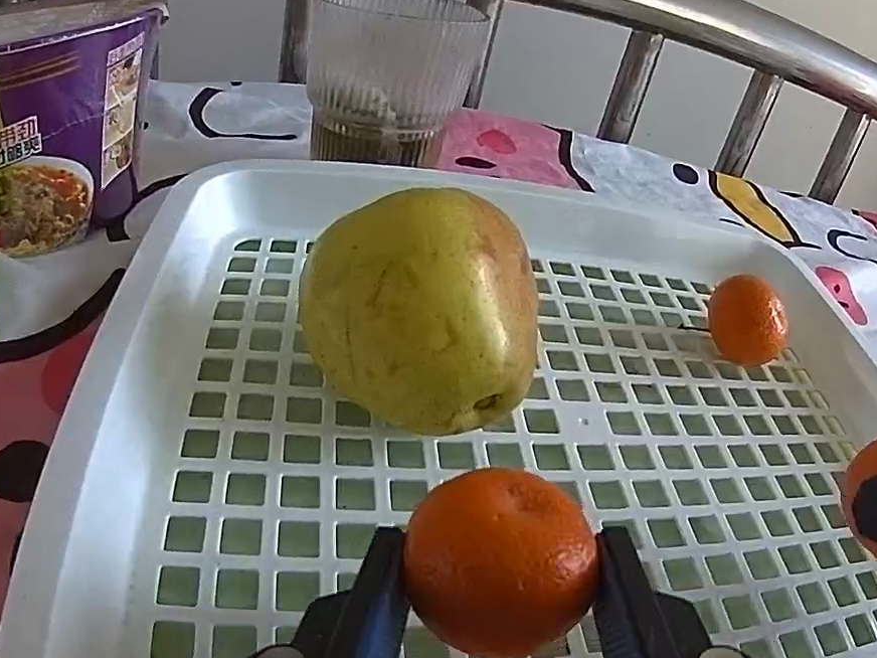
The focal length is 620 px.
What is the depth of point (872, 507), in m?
0.143
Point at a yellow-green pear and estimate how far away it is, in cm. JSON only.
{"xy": [420, 312], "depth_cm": 15.2}
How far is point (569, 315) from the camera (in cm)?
25.6
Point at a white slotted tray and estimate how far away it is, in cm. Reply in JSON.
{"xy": [99, 418], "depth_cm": 13.5}
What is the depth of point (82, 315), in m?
0.198
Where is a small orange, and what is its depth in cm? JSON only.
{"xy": [750, 319], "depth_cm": 23.8}
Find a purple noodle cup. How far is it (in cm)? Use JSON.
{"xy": [36, 136], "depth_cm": 18.3}
